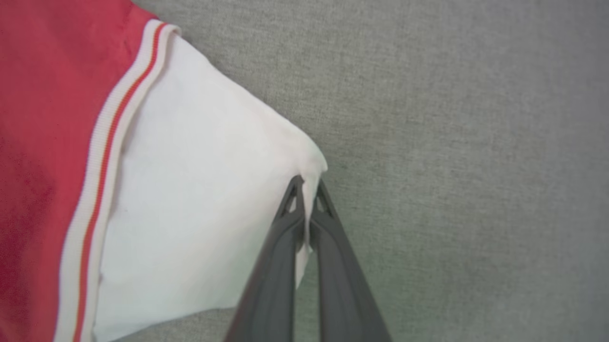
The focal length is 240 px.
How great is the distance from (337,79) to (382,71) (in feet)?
0.08

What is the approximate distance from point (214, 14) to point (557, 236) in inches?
8.96

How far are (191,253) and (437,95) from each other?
149mm

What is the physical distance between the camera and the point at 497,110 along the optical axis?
0.13 metres

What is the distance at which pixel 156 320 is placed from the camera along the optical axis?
107mm

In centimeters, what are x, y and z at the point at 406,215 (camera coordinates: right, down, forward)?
(5.2, 2.4, 11.8)

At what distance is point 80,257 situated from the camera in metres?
0.10

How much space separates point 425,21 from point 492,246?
13.0cm

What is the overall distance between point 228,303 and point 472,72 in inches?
6.96

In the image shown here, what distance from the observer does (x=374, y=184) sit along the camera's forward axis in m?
0.12

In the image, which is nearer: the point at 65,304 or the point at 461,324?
the point at 65,304

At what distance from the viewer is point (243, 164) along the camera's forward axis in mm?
107

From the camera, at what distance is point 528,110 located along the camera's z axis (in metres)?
0.13

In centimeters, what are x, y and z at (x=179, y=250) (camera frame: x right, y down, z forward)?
(-5.8, 3.8, 10.6)

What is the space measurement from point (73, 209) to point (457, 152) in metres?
0.19

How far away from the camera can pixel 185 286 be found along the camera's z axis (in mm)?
106

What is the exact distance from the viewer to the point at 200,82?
0.11 metres

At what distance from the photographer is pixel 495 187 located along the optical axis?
0.406ft

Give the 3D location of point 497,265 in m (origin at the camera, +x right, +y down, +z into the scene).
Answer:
(0.104, 0.053, 0.122)
